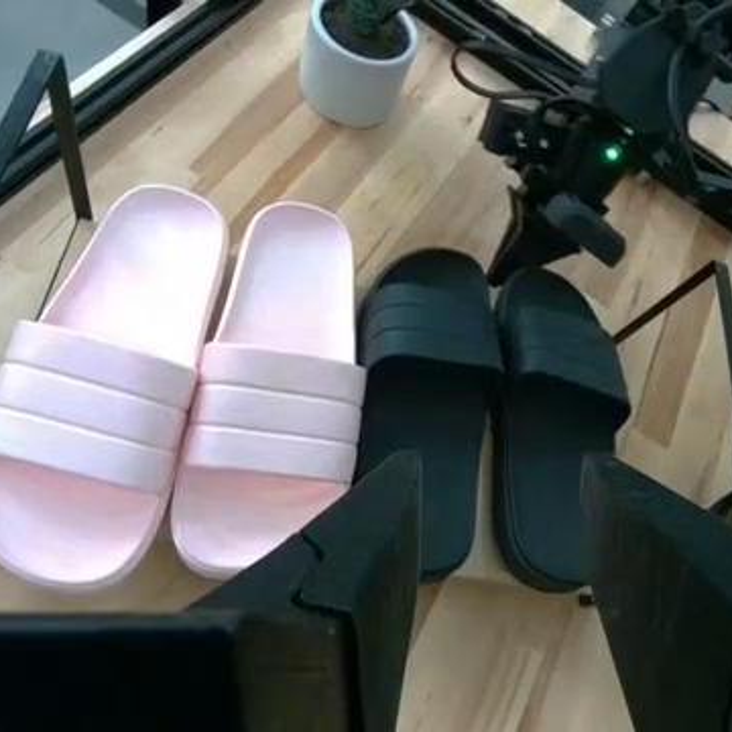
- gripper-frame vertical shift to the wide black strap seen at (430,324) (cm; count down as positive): 6
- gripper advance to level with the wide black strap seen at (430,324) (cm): 32
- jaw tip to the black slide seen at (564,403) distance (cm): 36
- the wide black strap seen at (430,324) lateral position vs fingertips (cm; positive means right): -3
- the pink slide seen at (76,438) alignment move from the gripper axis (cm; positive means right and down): (-20, 9)
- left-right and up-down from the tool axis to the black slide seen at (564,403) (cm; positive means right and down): (7, 12)
